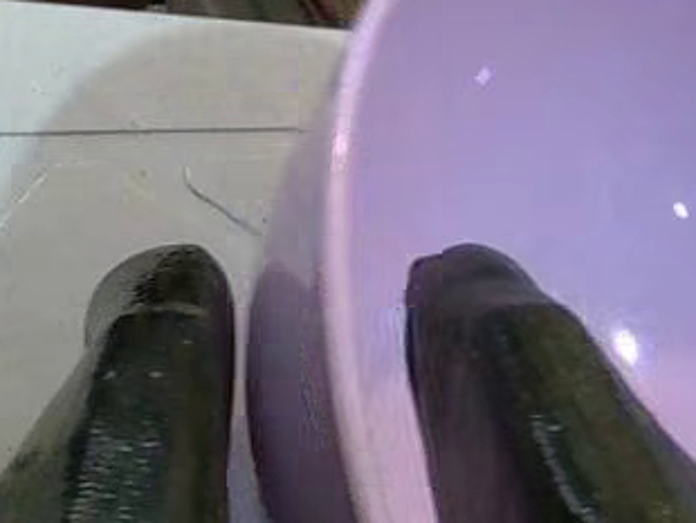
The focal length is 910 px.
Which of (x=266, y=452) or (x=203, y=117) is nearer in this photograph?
(x=266, y=452)

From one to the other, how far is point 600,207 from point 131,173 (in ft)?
0.268

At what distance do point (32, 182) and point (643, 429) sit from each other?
0.104 m

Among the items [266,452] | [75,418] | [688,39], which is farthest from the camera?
[688,39]

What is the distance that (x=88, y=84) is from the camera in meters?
0.158

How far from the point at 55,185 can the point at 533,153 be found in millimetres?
77

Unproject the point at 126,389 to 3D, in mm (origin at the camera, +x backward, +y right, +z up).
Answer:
(-67, -16, -9)

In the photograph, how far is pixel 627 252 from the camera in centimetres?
16.8

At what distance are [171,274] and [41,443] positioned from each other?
0.073ft

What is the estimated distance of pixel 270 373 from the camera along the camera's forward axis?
8.9 centimetres

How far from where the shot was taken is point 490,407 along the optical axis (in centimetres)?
7.0

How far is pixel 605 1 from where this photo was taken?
0.468 ft

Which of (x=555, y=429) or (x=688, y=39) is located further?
(x=688, y=39)

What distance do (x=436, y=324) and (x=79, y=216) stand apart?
0.077 m

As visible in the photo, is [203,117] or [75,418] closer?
[75,418]

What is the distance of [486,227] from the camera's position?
0.489ft

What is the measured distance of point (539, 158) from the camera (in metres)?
0.152

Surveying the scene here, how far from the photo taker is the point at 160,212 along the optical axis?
0.497 feet

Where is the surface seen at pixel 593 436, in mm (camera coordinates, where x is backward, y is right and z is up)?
(-65, 17, -12)

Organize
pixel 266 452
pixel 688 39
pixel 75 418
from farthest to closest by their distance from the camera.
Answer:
pixel 688 39 > pixel 266 452 > pixel 75 418

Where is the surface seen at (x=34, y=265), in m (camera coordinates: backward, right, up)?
(-0.130, -0.046, -0.001)

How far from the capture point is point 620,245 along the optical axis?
0.549 feet
